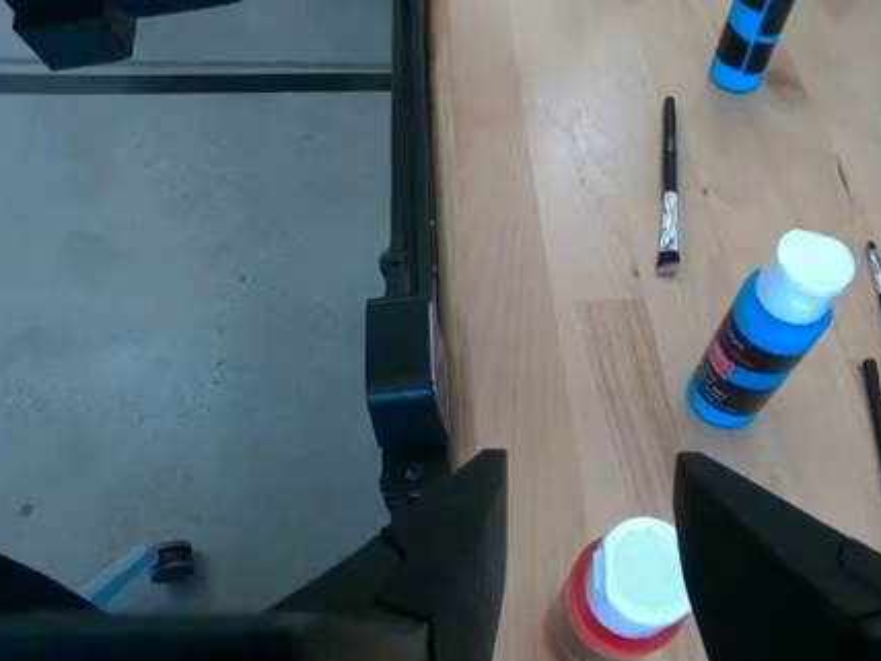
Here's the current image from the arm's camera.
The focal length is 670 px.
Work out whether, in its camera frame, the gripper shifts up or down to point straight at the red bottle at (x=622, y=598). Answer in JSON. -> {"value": "down"}
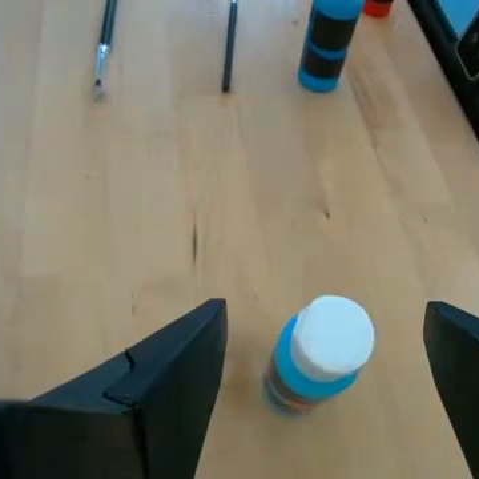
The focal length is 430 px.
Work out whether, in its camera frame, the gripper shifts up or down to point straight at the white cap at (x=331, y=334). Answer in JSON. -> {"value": "down"}
